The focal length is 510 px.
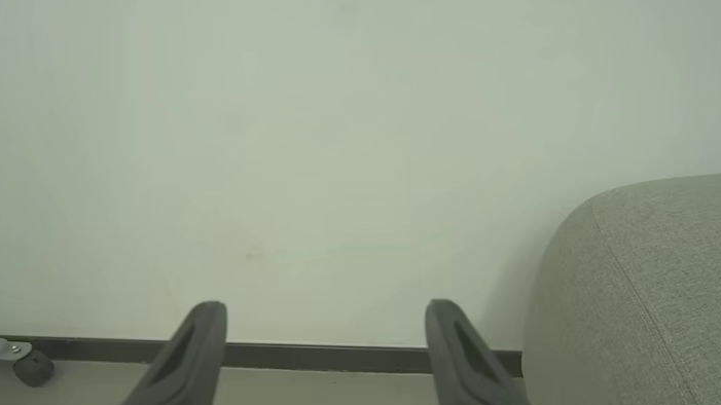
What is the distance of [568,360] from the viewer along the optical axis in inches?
15.66

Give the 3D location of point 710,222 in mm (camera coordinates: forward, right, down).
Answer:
(387, 263, 15)

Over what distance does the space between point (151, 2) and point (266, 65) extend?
0.136 metres

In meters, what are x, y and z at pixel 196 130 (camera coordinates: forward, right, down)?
(0.624, -0.195, -0.085)

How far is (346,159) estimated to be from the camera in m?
0.607

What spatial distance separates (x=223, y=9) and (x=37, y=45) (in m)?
0.241

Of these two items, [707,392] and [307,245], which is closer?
[707,392]

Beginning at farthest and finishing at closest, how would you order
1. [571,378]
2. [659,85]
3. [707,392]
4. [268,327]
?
[268,327] > [659,85] > [571,378] > [707,392]

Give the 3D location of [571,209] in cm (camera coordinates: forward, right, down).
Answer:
(58.3, 23.7, 0.8)

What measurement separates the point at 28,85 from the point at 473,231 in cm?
57.2

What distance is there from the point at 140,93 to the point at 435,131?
13.61 inches

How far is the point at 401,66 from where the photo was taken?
555 millimetres

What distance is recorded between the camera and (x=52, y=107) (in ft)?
2.114

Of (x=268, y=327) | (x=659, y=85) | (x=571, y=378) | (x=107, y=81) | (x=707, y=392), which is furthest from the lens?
(x=268, y=327)

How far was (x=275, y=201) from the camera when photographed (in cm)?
64.7

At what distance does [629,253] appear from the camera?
393mm

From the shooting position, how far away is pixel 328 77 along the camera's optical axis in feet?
1.879

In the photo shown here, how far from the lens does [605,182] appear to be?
0.564 metres

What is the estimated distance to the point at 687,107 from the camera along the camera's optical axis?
20.41 inches

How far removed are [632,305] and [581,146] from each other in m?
0.244

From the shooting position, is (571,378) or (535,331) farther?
(535,331)

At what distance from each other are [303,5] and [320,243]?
0.270 m

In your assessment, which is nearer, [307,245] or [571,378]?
[571,378]
